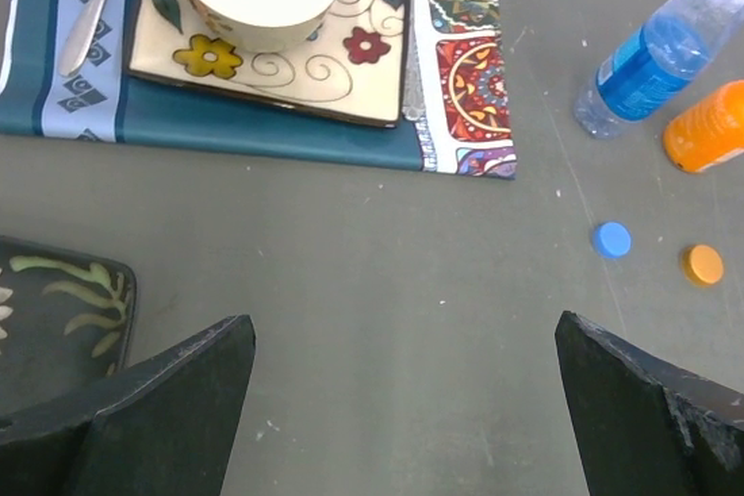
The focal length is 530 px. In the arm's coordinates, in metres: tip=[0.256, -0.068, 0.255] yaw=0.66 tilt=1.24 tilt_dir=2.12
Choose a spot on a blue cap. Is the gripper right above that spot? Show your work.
Blue cap: at (613, 241)
Where the gripper would land: (298, 401)
Error right in the image ~ 0.269 m
Error up in the image ~ 0.147 m
Image right, in the arm's axes = (cos(yaw), sin(yaw)) = (cos(0.66), sin(0.66)) = (0.790, 0.613)
Image up, in the arm's axes = (-sin(yaw), cos(yaw)) = (-0.613, 0.790)
Move = error right * image right + error up * image up = 0.269 * (0.790, 0.613) + 0.147 * (-0.613, 0.790) = (0.122, 0.281) m
Goal = tip + move = (0.256, -0.068) + (0.122, 0.281) = (0.378, 0.213) m
Distance to move = sqrt(0.122**2 + 0.281**2) = 0.306 m
Lined up (within 0.02 m)? 0.306 >= 0.02, so no
